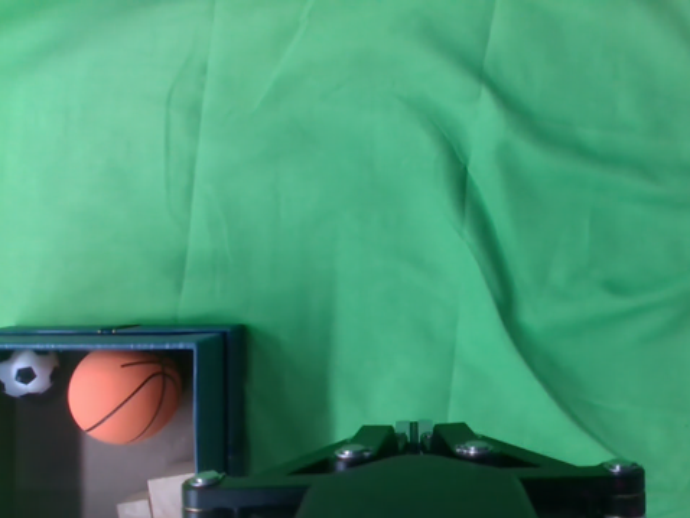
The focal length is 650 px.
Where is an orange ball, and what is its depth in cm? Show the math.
Location: (124, 384)
Endpoints: (124, 351), (124, 443)
Size in the image = 443 - 351 = 92 px
Physical size ≈ 5.0 cm
Depth = focal length · physical size / size in the image = 650 · 5.0 / 92 = 35.3 cm
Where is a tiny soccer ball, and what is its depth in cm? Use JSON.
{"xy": [25, 368], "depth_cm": 37.5}
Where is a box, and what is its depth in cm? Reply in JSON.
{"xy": [41, 473], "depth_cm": 41.9}
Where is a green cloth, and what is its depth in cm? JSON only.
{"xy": [518, 204], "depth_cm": 42.5}
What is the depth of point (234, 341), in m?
0.40
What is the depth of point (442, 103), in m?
0.43
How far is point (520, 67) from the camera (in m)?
0.43
